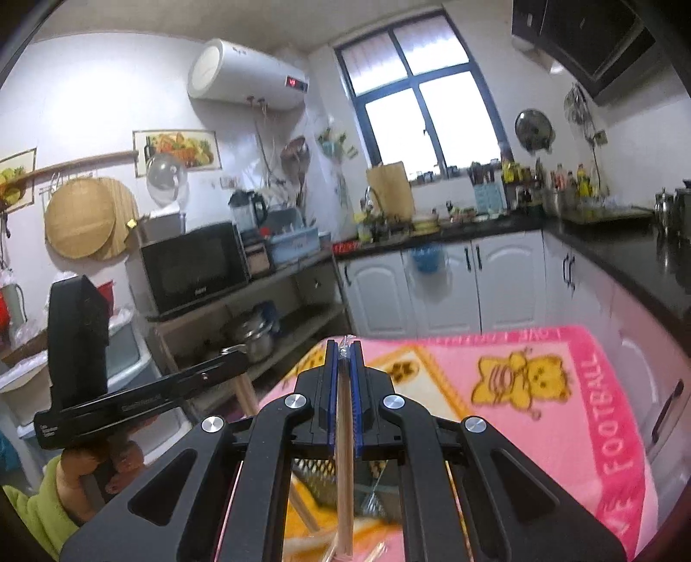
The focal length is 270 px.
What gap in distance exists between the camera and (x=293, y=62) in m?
1.680

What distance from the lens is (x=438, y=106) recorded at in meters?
1.629

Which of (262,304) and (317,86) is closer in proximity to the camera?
(262,304)

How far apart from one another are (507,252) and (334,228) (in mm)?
1218

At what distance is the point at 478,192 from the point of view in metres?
1.596

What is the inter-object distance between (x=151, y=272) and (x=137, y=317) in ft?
0.560

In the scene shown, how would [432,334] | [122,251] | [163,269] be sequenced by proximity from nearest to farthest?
1. [163,269]
2. [122,251]
3. [432,334]

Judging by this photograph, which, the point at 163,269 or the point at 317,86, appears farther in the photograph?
the point at 317,86

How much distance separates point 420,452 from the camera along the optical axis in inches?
2.20

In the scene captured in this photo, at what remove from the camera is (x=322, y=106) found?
191.7 cm

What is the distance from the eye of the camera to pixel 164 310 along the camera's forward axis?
2.573ft

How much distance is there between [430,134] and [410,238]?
100.3cm

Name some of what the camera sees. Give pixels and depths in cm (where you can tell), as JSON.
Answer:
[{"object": "microwave", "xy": [194, 268], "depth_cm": 87.1}, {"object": "metal wire utensil holder", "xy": [322, 480]}]

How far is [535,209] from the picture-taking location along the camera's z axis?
1.209m

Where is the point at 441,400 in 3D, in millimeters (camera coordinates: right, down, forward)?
(189, 224, 448)

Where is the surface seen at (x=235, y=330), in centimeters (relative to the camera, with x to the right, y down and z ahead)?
(-47.8, 20.7, 110.5)

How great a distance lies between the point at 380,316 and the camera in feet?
5.540

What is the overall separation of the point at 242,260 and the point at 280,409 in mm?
1017
